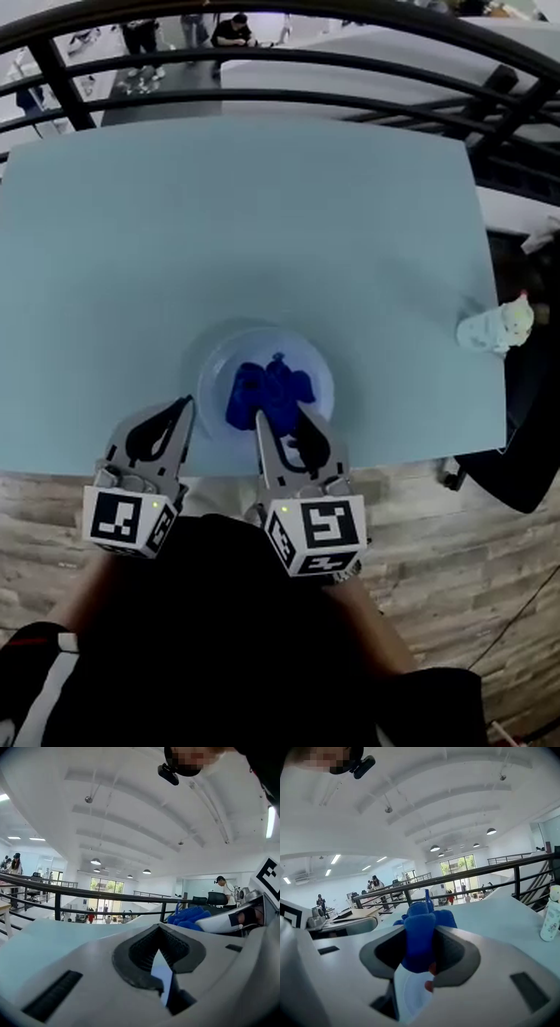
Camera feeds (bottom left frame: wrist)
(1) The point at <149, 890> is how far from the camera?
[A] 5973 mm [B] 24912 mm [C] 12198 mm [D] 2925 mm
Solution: [A] 5973 mm
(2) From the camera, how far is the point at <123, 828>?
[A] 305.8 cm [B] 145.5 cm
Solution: [A] 305.8 cm
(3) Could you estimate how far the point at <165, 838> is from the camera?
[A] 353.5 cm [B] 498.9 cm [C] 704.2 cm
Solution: [A] 353.5 cm
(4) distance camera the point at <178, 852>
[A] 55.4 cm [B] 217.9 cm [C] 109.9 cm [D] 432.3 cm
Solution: [D] 432.3 cm
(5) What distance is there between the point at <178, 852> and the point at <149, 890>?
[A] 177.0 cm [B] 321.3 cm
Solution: [B] 321.3 cm
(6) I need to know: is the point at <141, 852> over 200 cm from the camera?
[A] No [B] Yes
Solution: [B] Yes
